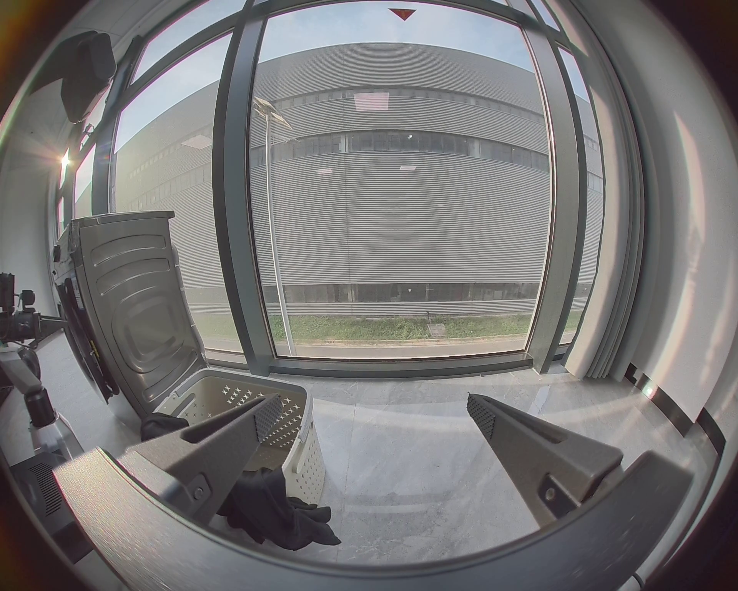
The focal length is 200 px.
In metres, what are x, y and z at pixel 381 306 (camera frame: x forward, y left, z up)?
(0.900, -0.054, -0.048)

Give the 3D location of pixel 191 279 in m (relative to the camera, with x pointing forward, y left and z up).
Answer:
(0.878, 0.982, 0.092)

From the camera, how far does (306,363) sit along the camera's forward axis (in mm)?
978

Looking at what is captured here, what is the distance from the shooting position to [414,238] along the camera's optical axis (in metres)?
0.800

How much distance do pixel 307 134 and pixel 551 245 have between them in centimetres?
122.3

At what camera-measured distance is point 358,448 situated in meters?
0.583

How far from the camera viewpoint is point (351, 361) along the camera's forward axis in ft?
3.255

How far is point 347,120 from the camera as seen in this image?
2.096 ft

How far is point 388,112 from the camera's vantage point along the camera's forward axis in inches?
24.55

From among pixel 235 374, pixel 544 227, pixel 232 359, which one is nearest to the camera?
pixel 235 374

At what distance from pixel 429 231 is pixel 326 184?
463 mm

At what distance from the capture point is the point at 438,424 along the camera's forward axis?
65.7 cm

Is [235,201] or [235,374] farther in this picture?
[235,201]

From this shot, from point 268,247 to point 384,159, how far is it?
24.36 inches

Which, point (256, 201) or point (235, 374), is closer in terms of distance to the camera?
point (235, 374)

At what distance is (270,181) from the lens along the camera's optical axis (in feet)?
2.390

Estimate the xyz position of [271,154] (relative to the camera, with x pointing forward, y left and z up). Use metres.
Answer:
(0.689, 0.414, 0.600)

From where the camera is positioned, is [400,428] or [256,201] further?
[256,201]

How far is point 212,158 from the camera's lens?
54.9 centimetres

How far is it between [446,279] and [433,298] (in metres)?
0.099

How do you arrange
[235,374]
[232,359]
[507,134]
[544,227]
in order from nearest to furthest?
[235,374], [507,134], [544,227], [232,359]

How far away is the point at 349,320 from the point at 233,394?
0.572 metres

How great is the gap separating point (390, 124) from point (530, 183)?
68.1 centimetres
